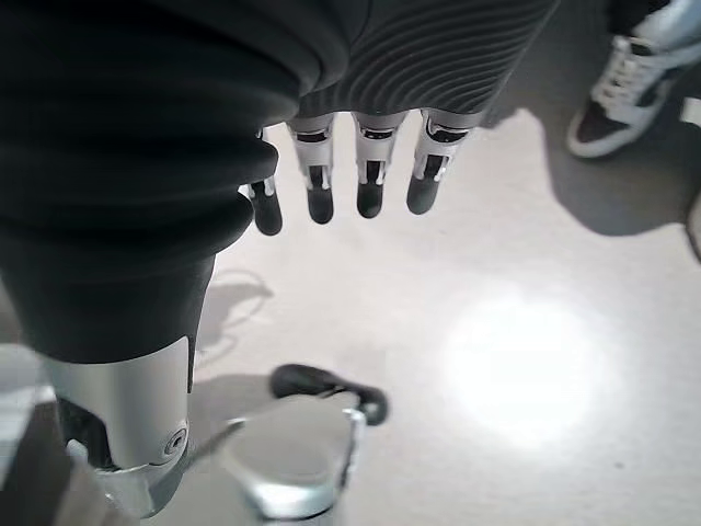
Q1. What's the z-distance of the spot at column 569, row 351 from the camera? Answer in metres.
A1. About 0.487 metres

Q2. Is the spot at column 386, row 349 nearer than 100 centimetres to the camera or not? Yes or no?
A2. Yes

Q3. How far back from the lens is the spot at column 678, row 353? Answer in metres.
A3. About 0.465 metres

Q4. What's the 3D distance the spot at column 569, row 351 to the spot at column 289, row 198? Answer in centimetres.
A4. About 50.5 centimetres

